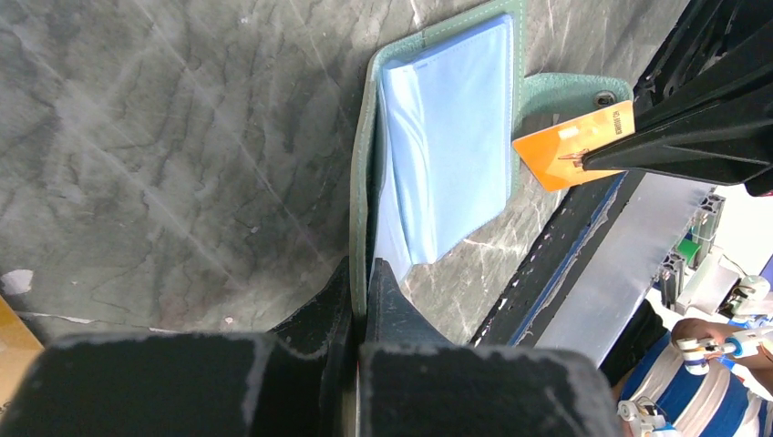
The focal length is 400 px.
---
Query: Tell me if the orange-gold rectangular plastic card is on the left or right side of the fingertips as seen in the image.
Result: Right.
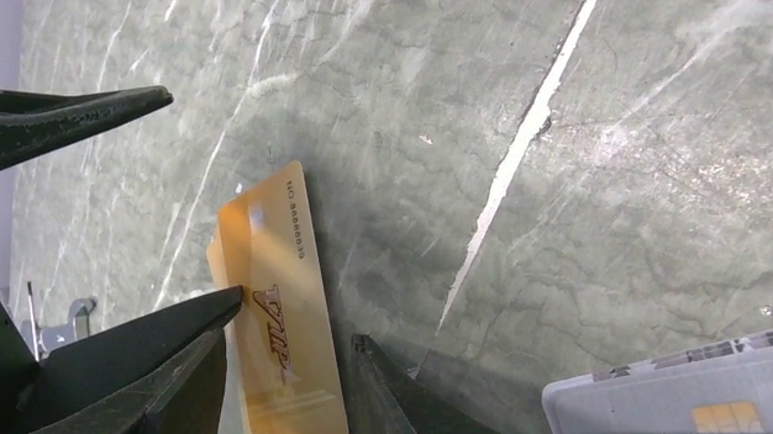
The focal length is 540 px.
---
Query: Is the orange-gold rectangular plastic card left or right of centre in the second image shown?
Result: Left.
